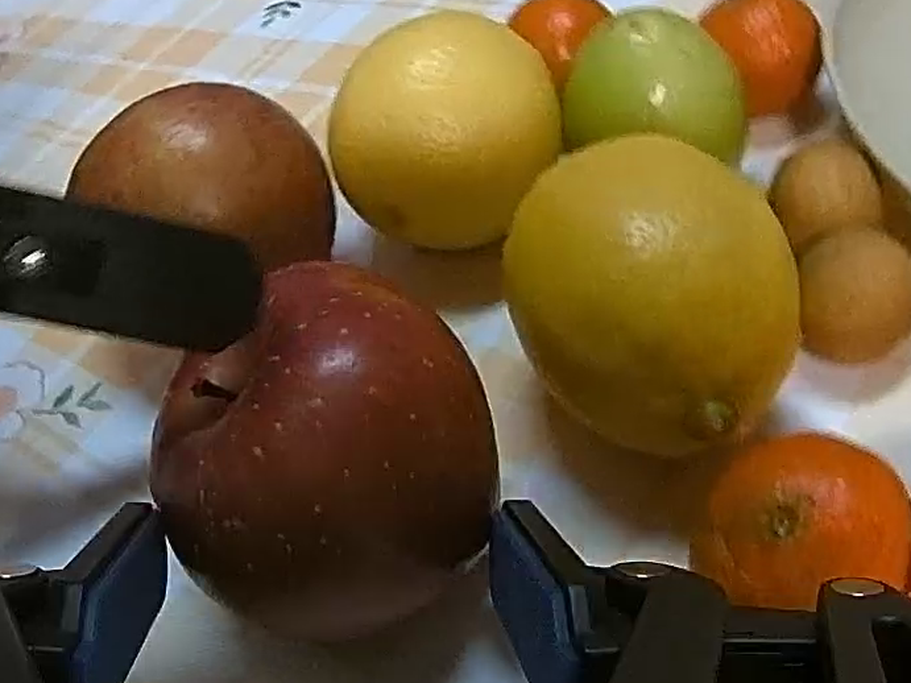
Which way should a wrist camera swing, right or left, to re-center its view from the dark red apple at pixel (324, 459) to the orange fruit at pixel (802, 513)?
Answer: Right
Counting items across the picture from one side, which side, left or right, should you count from for the orange fruit at pixel (802, 513) to be counted after the dark red apple?
Answer: Left
